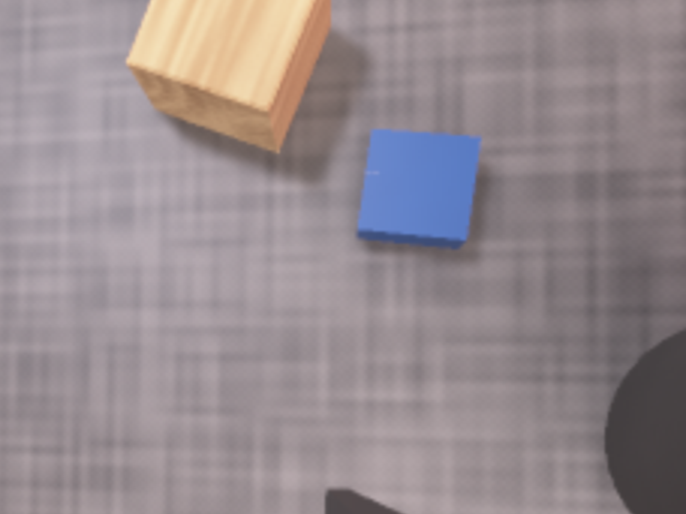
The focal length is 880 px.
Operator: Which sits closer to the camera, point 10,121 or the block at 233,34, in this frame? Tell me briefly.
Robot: The block at 233,34, it seems.
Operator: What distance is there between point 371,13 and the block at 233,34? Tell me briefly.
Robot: They're about 6 centimetres apart.
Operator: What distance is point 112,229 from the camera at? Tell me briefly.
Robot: Looks like 27 centimetres.
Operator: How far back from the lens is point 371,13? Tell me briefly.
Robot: Estimated at 28 centimetres.
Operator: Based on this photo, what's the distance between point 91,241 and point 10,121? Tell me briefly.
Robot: My estimate is 5 centimetres.
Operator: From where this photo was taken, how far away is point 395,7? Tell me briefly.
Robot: Close to 28 centimetres.
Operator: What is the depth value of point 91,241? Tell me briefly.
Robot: Depth: 27 centimetres.
